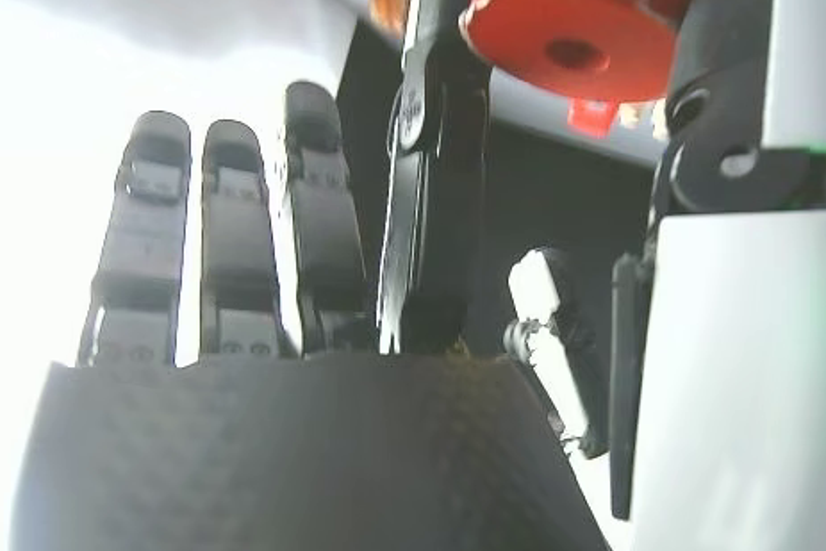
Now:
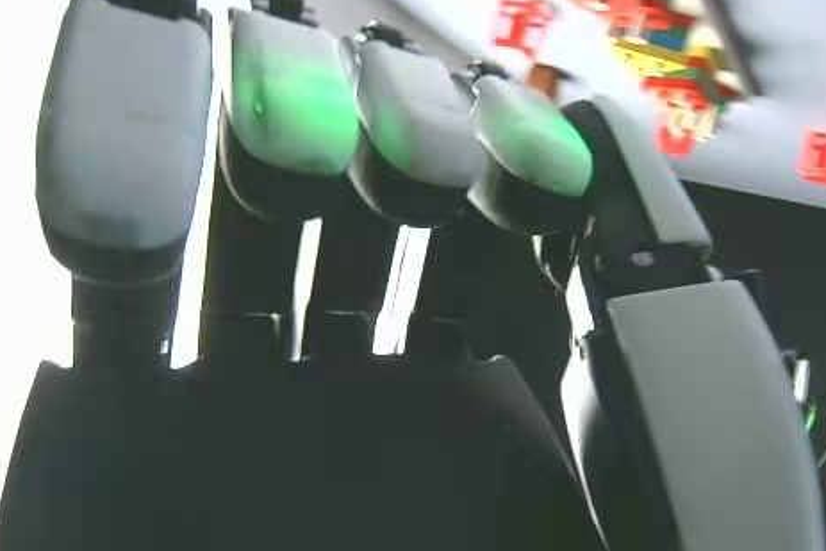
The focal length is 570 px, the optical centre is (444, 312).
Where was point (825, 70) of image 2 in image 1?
out of view
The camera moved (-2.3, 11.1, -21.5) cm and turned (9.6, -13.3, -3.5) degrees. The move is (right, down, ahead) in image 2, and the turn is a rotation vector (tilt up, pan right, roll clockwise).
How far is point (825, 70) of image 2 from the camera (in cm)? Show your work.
Same point in image 1: out of view, so can't triangulate
Depth ≈ 40.0 cm
